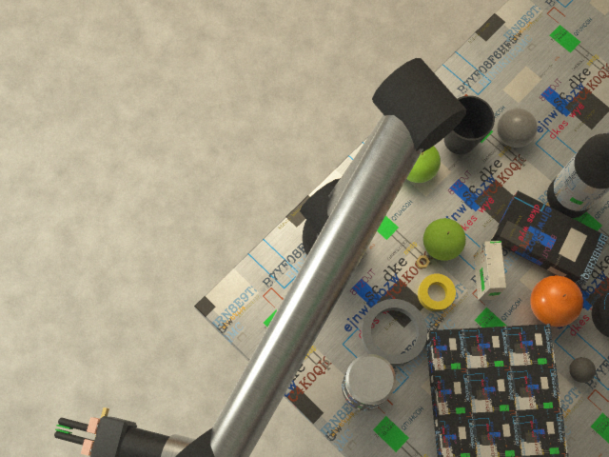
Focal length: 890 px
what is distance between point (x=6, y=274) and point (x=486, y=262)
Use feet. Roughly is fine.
Taking depth into account, point (x=6, y=274) and point (x=486, y=262) are 5 feet apart.
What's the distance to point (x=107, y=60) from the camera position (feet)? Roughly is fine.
Point (x=107, y=60) is at a depth of 8 feet.
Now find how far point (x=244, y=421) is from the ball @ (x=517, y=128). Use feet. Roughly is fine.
distance from the ball @ (x=517, y=128) to point (x=244, y=421) is roughly 2 feet
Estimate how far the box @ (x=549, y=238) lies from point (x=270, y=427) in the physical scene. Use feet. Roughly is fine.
In the real scene, point (x=270, y=427) and the box @ (x=549, y=238) are separated by 3 feet, point to point.
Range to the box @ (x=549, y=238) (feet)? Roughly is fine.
The box @ (x=549, y=238) sits 5 feet from the camera.
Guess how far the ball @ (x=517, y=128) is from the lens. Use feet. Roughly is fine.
The ball @ (x=517, y=128) appears at a camera distance of 5 feet.
